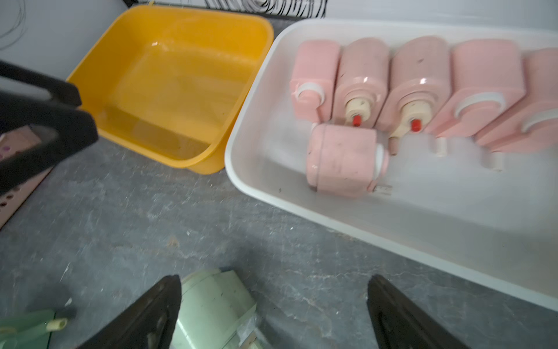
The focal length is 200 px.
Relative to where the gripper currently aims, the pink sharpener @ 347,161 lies 7 centimetres to the right and 1 centimetre up.
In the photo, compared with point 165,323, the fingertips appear higher.
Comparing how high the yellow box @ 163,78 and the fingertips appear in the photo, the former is higher.
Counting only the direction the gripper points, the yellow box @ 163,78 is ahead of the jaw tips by 38 centimetres.
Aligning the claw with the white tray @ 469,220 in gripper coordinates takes 22 centimetres to the right and 5 centimetres down.
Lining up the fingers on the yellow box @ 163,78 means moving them 23 centimetres to the left and 7 centimetres up.
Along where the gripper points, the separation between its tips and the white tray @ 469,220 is 11 centimetres.
